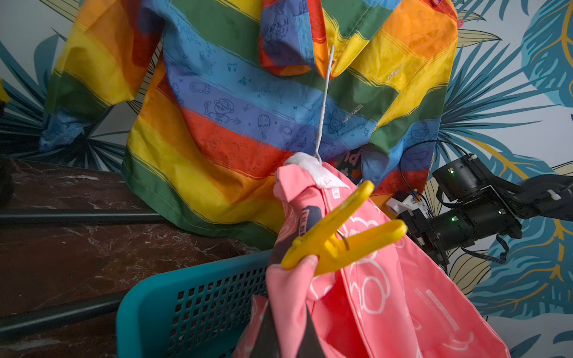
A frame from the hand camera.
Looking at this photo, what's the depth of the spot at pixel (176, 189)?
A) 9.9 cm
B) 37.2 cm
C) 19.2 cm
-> B
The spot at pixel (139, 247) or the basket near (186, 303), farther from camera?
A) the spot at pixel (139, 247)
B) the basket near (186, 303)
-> A
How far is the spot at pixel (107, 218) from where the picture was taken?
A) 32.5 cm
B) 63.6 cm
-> A
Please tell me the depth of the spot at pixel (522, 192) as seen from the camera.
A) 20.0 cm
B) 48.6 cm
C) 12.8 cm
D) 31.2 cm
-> D
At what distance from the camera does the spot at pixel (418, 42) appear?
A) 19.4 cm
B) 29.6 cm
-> B
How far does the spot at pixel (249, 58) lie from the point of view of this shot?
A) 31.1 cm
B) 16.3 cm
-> A
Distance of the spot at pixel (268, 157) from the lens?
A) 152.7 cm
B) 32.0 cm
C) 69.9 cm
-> B
